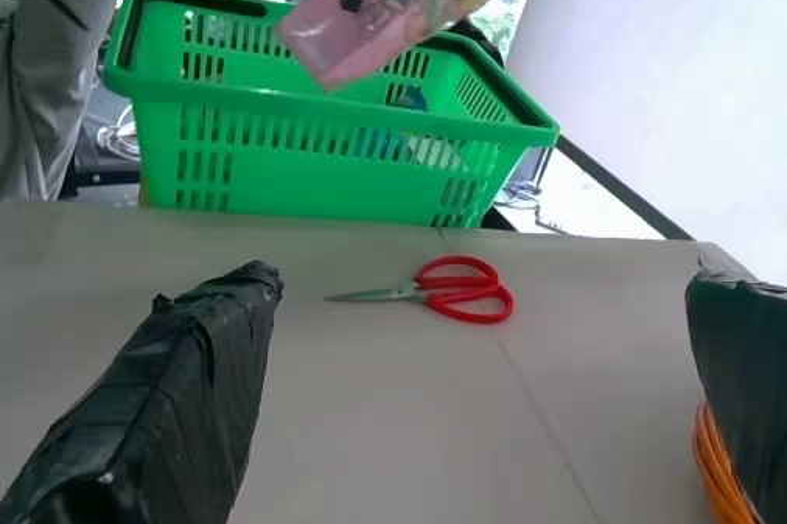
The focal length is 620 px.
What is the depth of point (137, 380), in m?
0.064
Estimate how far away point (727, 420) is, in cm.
8.8
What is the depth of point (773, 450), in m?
0.076
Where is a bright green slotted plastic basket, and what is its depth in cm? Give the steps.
Position in the image: (314, 131)
Endpoints: (106, 84), (530, 148)
Span in the image = sqrt((530 - 106)**2 + (148 - 84)**2) = 429 px
Actual span ~ 36.8 cm
Depth = focal length * actual span / span in the image = 620 * 36.8 / 429 = 53.2 cm
